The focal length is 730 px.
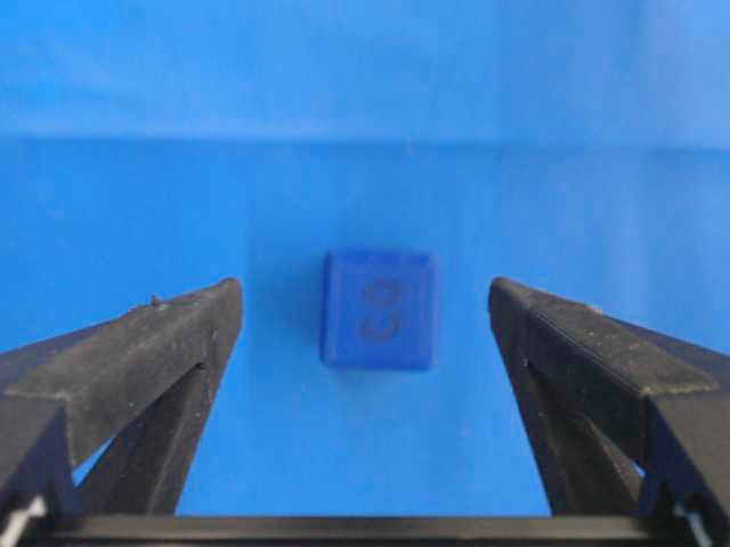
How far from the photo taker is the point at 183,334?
12.8cm

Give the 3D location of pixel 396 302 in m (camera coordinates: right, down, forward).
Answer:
(0.014, 0.011, 0.236)

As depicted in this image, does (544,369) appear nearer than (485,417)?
Yes

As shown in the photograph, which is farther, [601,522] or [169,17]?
[169,17]

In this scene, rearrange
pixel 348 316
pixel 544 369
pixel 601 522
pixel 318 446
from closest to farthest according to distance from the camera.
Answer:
pixel 601 522
pixel 544 369
pixel 348 316
pixel 318 446

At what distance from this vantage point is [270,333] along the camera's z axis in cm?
27.5

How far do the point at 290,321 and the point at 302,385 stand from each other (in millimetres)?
25

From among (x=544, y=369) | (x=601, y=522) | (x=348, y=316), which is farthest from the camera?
(x=348, y=316)

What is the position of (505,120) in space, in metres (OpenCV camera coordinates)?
(0.059, -0.057, 0.279)

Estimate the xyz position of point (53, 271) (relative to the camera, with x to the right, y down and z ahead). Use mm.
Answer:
(-113, 1, 274)

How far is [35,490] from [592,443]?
92 mm

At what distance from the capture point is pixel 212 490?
0.273 meters

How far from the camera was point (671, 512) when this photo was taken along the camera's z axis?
8.6cm

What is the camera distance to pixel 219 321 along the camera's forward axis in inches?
5.88

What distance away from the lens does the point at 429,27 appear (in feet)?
0.915

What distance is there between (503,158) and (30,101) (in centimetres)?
18.2

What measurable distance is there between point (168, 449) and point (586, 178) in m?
0.204

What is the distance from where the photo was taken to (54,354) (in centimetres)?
10.7

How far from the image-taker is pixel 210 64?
0.277 metres

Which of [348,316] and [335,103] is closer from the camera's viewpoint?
[348,316]

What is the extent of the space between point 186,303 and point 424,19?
0.182 m

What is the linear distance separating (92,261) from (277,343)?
77mm

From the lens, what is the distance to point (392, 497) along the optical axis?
0.901ft
